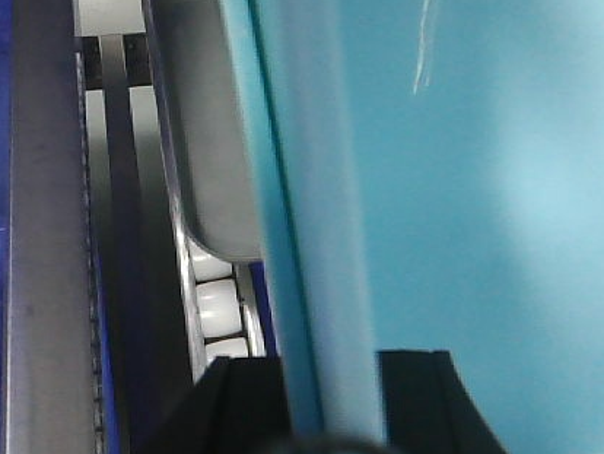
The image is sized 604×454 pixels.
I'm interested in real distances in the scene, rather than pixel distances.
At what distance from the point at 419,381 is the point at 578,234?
129 millimetres

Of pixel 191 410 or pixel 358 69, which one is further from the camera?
pixel 358 69

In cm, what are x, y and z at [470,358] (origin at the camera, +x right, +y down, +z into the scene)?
(4.9, 3.8, 20.9)

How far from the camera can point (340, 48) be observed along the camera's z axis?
0.202 meters

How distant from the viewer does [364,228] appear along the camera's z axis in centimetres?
20.8

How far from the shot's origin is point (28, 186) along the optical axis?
0.385 metres

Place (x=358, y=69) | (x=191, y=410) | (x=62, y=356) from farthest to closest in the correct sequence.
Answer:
1. (x=62, y=356)
2. (x=358, y=69)
3. (x=191, y=410)

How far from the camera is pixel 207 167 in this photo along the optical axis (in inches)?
17.92

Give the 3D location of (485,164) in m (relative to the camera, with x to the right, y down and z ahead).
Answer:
(0.053, -0.018, 0.207)

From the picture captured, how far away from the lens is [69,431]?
322 mm

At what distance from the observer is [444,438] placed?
0.086 m

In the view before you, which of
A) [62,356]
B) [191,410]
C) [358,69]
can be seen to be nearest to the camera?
[191,410]

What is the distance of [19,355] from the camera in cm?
33.3

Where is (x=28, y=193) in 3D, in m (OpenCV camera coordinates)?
(-0.143, -0.018, 0.383)

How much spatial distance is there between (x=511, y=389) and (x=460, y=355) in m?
0.018

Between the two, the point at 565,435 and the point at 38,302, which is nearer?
the point at 565,435

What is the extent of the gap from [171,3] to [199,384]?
0.476 m

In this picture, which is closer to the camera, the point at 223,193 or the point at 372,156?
the point at 372,156

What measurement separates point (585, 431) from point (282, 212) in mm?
163

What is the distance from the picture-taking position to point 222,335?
419mm

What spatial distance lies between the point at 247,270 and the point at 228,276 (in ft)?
0.038

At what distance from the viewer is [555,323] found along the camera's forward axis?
20.9 cm

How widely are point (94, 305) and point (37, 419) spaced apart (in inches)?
2.57
